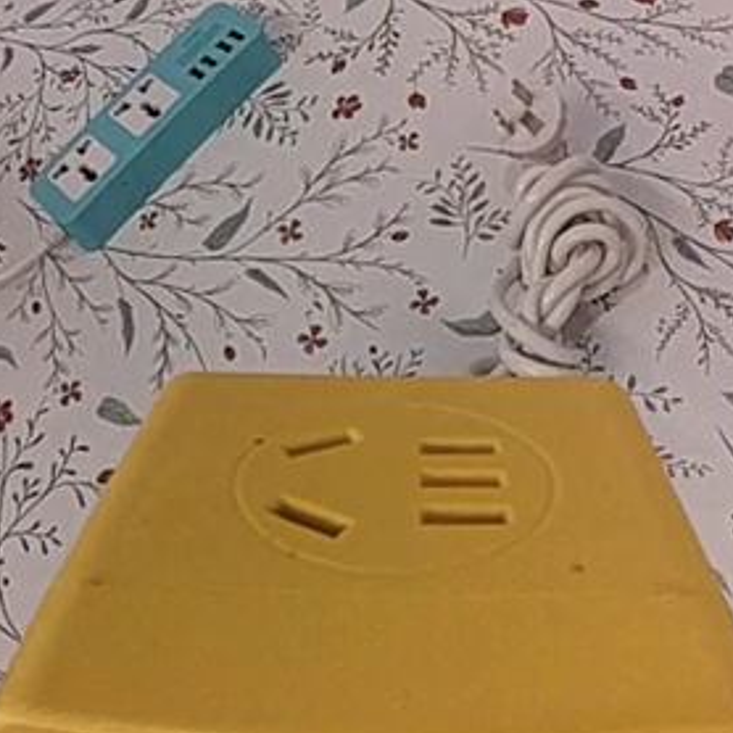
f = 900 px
### I want a half-size crop that excludes the white plug at (531, 114). Which half do I discard, left or right?
right

### In the camera image, which way should you not move to go from the teal power strip at (133, 146) toward the white plug at (531, 114), left or right?
left

